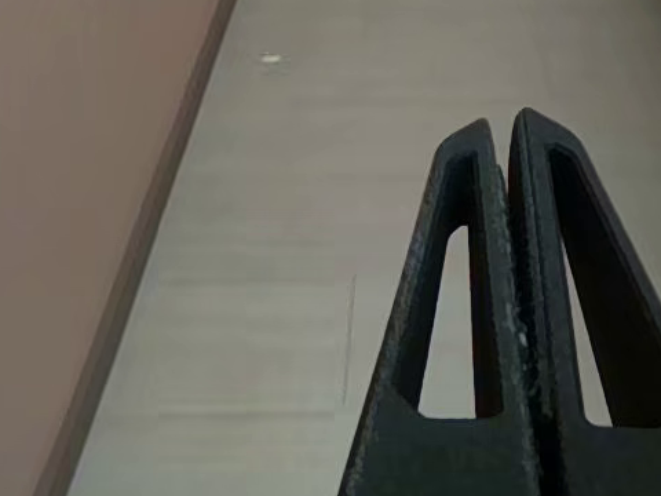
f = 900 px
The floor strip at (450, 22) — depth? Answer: Maybe 1.572 meters.
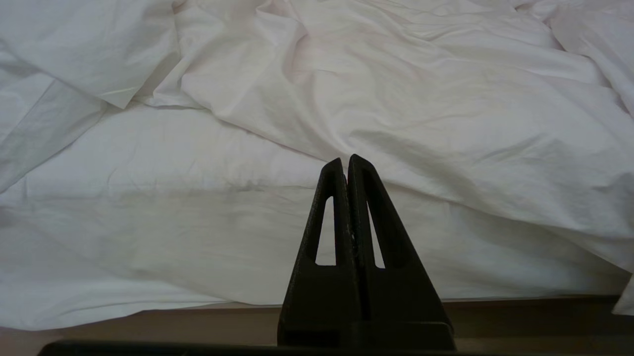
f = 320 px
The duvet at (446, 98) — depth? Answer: Maybe 0.400 meters.
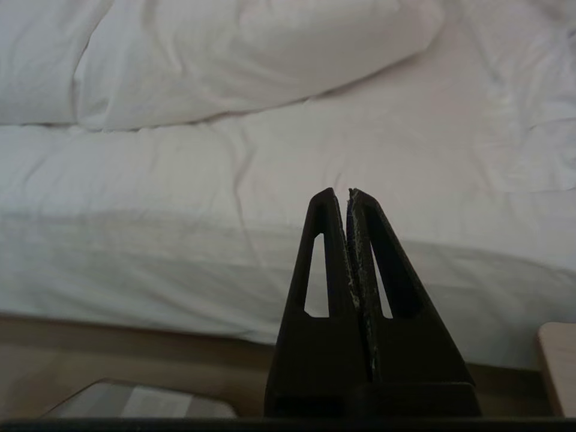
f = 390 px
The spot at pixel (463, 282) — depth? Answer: Maybe 0.448 meters.
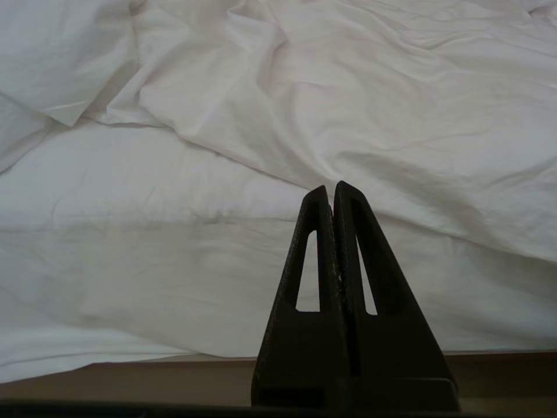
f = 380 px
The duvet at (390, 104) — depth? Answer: Maybe 0.411 meters.
